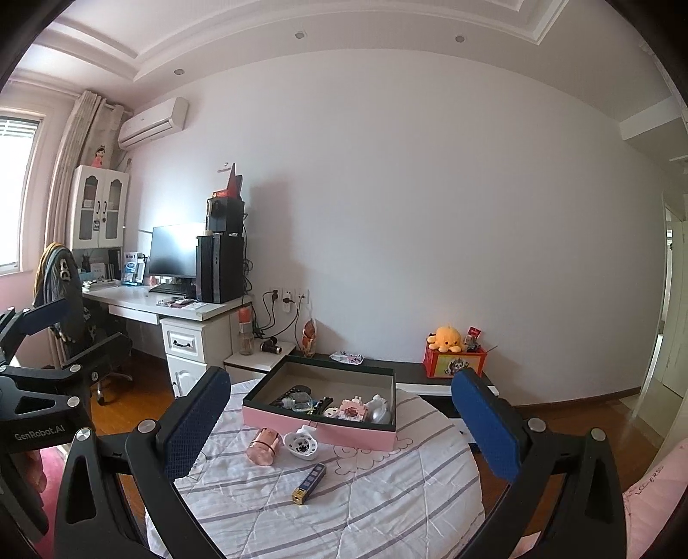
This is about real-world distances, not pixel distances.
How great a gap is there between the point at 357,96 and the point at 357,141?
1.179 feet

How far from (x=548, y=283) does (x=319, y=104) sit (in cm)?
190.2

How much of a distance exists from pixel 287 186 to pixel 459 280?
3.843ft

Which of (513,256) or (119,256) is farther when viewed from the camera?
(119,256)

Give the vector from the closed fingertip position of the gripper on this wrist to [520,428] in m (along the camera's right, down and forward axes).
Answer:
(0.057, 0.006, -0.067)

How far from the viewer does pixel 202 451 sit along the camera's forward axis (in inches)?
13.36

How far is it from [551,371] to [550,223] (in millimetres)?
1031

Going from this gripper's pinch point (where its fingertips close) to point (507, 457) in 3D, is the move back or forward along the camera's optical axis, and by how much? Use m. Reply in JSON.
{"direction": "back", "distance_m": 0.071}

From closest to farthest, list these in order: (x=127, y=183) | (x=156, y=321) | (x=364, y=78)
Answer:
(x=156, y=321) < (x=364, y=78) < (x=127, y=183)

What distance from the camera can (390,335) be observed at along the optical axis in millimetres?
1535

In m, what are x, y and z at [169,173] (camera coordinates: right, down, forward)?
(-1.352, -0.967, 1.635)

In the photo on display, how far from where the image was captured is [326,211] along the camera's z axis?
149.8 cm

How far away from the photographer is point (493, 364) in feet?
4.794

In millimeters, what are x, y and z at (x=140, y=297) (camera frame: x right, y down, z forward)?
(-1241, 18, 1321)

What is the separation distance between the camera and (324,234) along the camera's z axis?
4.976 feet

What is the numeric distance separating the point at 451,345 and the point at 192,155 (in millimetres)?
2176

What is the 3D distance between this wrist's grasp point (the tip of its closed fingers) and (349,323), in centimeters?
144.0

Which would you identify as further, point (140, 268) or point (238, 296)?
point (140, 268)

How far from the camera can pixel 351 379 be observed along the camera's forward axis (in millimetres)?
629

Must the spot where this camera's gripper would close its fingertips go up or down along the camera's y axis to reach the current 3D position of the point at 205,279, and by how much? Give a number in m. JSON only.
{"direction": "up", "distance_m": 0.120}

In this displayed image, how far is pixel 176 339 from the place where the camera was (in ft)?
3.756

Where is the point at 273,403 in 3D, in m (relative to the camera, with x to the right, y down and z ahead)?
(-0.134, 0.223, 0.499)

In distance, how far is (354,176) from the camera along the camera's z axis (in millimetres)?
1448

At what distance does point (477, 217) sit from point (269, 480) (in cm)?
157.9

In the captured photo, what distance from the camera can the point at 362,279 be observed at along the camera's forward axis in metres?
1.517

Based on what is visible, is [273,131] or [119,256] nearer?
[273,131]

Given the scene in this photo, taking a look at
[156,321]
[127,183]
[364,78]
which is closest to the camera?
[156,321]
